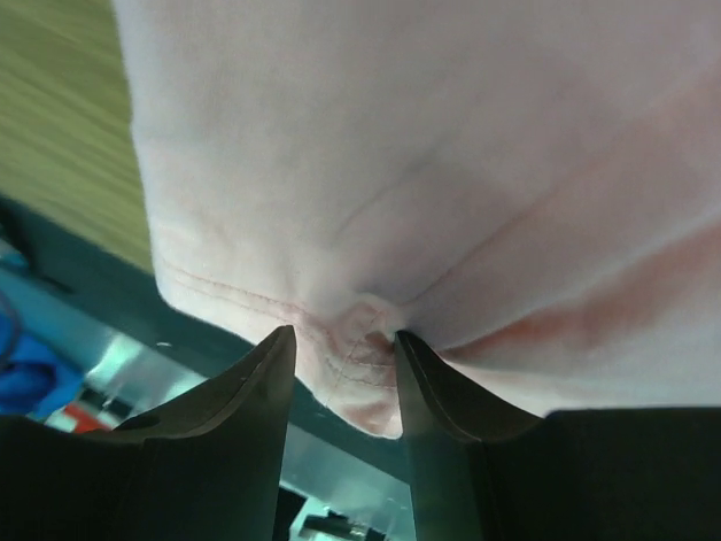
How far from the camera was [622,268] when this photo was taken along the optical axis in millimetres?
96

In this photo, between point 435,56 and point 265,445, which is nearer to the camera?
point 435,56

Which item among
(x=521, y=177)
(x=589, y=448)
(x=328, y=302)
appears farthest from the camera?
(x=328, y=302)

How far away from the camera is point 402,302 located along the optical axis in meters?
0.126

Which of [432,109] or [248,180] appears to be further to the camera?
[248,180]

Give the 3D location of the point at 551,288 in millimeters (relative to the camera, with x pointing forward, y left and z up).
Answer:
(105, -45, -4)

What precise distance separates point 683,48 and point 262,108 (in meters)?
0.073

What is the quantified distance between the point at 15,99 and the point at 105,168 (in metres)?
0.026

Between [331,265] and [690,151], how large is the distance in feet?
0.274

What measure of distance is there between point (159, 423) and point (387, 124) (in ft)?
0.219

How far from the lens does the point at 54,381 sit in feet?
1.695

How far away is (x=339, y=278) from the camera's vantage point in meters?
0.127

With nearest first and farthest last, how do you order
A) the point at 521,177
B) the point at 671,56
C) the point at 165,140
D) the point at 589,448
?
the point at 589,448 < the point at 671,56 < the point at 521,177 < the point at 165,140

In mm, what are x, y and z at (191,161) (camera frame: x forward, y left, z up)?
(114, 43, 27)

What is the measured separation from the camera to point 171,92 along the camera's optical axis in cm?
9.7

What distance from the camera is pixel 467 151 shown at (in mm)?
88

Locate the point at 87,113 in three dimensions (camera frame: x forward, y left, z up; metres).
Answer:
(0.111, 0.068, 0.039)

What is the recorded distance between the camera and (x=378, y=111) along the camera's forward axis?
0.285ft

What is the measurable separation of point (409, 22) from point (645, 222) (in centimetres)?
5.8

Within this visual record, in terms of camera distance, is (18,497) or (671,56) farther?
(671,56)

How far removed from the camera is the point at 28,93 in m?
0.115

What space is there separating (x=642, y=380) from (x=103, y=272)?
0.219 m

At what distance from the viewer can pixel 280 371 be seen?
11.5cm
